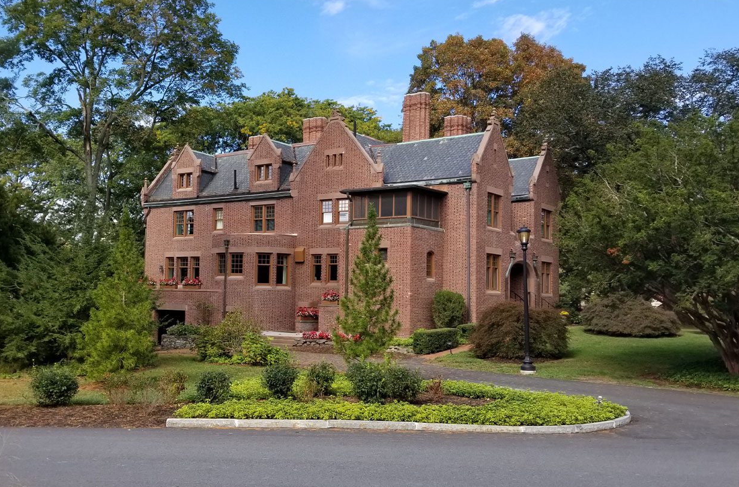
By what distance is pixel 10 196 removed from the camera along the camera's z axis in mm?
28162

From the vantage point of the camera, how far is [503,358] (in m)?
25.3

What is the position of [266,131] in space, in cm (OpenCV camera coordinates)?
(-823, -895, 5474)

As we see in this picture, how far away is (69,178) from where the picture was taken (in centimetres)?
4818

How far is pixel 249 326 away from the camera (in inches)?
948

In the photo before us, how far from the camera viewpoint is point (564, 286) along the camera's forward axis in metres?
49.4

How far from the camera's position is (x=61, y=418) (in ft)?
43.0

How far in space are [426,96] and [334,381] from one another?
87.2 feet

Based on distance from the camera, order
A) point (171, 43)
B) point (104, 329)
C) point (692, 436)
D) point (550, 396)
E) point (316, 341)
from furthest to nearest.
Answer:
1. point (171, 43)
2. point (316, 341)
3. point (104, 329)
4. point (550, 396)
5. point (692, 436)

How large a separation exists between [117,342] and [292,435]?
28.0ft

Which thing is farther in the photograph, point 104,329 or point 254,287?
point 254,287

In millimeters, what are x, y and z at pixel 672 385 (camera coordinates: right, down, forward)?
(8886, 4153, 20186)

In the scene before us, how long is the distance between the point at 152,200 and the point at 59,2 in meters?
12.4

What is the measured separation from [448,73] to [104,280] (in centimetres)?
3659

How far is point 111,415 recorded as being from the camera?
13352 mm

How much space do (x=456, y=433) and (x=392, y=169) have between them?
2443 cm

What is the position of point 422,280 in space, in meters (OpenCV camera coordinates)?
(2.43, 1.69, 31.64)

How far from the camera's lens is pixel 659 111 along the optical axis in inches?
1663

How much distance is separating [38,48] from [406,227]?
2295cm

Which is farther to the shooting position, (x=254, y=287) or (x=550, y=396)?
(x=254, y=287)

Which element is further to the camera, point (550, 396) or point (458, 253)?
point (458, 253)

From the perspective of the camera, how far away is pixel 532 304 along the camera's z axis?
1495 inches

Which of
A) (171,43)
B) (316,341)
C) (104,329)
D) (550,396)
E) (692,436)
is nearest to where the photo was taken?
(692,436)
